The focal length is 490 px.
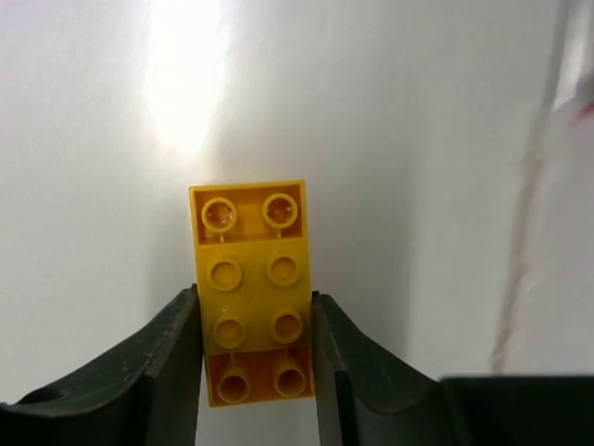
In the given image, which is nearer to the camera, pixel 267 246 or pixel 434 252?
pixel 267 246

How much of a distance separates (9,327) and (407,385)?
0.134 metres

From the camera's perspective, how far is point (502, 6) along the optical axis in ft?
0.503

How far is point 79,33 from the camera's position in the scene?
143 millimetres

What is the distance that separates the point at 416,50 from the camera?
0.153m

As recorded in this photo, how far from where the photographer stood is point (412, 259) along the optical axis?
16.2 cm

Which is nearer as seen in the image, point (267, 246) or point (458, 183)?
point (267, 246)

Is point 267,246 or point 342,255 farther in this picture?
point 342,255

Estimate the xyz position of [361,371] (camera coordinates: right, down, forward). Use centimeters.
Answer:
(1.1, 2.6, 8.5)

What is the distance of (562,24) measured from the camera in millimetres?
156

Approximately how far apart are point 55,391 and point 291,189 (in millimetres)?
81

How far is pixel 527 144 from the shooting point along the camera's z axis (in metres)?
0.160

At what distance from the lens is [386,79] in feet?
0.502

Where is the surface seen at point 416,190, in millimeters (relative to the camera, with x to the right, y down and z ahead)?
(38, -10, 159)

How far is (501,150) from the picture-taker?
6.28 inches

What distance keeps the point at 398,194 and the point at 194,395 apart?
0.286 ft

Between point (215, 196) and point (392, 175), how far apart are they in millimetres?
58

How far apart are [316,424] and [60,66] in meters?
0.141

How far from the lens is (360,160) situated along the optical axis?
0.156 meters

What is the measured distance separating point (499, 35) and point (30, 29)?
14.1 cm

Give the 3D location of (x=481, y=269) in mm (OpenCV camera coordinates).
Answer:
(61, 16, 164)
